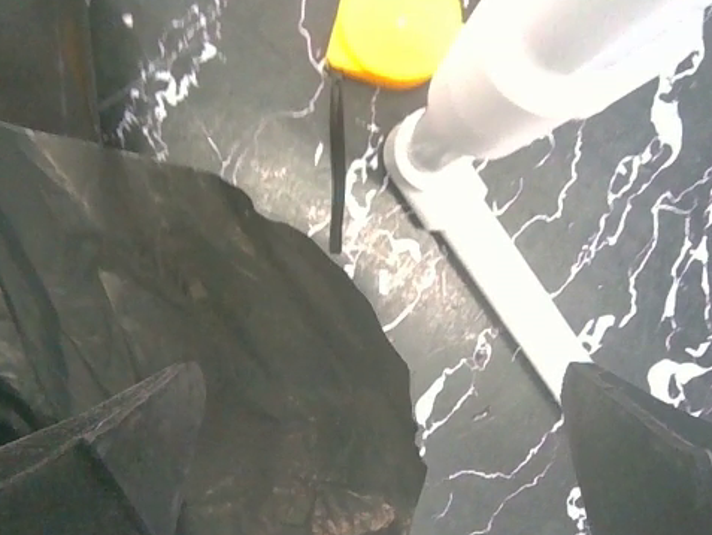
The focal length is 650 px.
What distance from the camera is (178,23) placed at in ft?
0.992

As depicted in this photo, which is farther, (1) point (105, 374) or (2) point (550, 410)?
(2) point (550, 410)

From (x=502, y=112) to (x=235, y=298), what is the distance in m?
0.089

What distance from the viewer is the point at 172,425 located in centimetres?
13.1

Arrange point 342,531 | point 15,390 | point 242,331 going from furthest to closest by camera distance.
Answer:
1. point 15,390
2. point 342,531
3. point 242,331

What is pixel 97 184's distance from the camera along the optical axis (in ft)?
0.559

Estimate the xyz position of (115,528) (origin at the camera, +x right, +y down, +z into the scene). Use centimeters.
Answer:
(-3.8, 4.2, 10.4)

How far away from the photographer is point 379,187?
1.036 ft

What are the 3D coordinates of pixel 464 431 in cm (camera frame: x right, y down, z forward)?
(5.6, 8.4, 32.7)

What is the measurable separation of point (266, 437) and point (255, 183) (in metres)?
0.145

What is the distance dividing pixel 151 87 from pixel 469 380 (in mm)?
206

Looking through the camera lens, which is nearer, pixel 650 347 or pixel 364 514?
pixel 364 514

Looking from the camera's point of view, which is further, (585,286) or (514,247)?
(585,286)

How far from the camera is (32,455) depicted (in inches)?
3.50

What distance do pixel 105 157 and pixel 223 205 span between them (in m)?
0.032

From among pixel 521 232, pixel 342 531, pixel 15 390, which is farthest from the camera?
pixel 521 232

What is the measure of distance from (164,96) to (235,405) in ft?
0.556

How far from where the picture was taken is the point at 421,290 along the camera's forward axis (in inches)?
12.63

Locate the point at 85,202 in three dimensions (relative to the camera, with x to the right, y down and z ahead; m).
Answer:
(-0.070, -0.017, 0.171)

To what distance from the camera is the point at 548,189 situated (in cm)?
32.5

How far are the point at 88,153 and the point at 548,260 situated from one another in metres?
0.231

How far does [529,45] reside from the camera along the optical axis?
12.4 cm

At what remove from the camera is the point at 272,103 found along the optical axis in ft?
1.013
